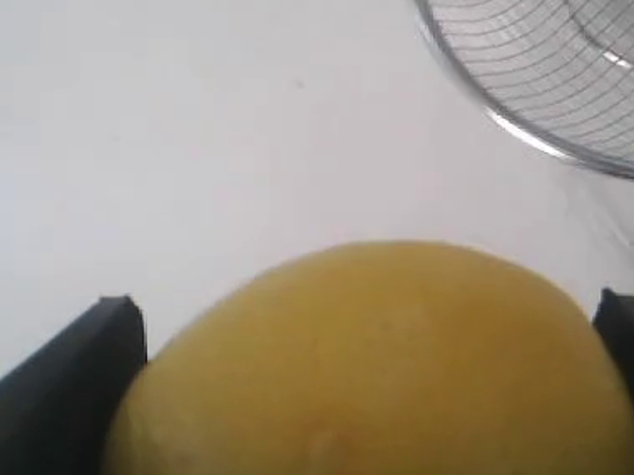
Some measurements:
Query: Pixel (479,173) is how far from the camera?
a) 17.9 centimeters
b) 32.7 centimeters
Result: b)
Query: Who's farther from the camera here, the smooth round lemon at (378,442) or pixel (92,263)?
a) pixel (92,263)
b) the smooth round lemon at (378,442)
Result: a)
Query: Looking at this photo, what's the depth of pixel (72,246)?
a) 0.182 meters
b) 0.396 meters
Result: b)
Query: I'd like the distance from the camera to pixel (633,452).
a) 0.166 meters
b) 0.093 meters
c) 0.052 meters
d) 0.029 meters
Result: b)
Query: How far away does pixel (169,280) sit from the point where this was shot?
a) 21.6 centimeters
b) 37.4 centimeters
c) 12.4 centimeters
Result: b)
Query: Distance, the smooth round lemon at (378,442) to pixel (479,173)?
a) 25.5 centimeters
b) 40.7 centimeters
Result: a)
